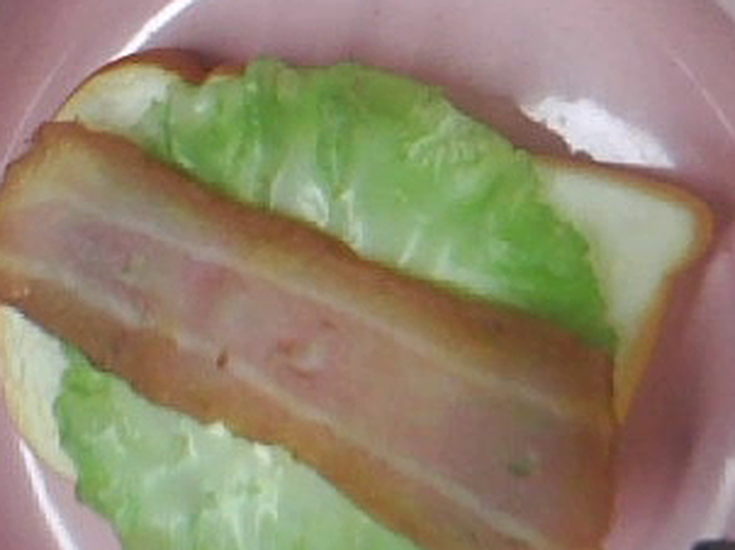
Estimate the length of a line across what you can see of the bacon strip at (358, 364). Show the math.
Physical size ≈ 13.1 cm
Edges: (10, 167), (609, 507)
Size in pixels = √((609 - 10)² + (507 - 167)²) = 689 px
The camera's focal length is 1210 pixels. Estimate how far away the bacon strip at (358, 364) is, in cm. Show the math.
Distance from the camera = focal length · physical size / size in pixels = 1210 · 13.1 / 689 = 23.0 cm
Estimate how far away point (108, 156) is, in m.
0.238
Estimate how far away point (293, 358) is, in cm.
22.8
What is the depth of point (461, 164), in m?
0.212
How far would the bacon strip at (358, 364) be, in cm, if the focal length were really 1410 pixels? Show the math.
Distance from the camera = focal length · physical size / size in pixels = 1410 · 13.1 / 689 = 26.8 cm
